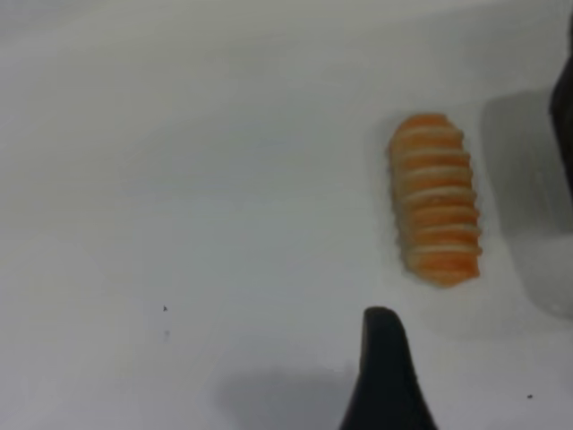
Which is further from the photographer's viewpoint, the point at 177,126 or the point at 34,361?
the point at 177,126

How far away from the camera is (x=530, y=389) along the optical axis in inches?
16.97

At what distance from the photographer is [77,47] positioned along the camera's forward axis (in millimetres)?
536

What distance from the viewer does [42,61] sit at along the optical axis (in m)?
0.533

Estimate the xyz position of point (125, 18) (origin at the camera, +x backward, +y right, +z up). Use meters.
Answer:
(-0.544, -0.164, 0.200)

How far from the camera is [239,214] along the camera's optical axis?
1.580 feet

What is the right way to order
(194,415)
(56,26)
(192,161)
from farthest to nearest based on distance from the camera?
1. (56,26)
2. (192,161)
3. (194,415)

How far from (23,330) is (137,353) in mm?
98

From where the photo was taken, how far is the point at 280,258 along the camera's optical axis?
18.46 inches

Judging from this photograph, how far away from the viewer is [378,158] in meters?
0.492

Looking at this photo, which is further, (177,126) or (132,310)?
(177,126)

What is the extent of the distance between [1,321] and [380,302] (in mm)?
317

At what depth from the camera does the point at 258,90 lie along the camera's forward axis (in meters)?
0.516

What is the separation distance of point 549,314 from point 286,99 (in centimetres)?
29.2

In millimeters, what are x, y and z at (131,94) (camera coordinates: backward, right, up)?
(-519, -152, 120)

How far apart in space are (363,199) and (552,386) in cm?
21.0

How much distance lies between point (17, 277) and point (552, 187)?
466mm

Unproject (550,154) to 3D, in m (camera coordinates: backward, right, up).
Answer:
(-0.487, 0.226, 0.059)

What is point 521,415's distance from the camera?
1.398ft

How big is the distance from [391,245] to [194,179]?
0.602 ft

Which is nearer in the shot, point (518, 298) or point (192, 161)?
point (518, 298)

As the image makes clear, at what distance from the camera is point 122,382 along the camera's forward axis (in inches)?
17.49

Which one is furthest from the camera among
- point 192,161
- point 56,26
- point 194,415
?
point 56,26
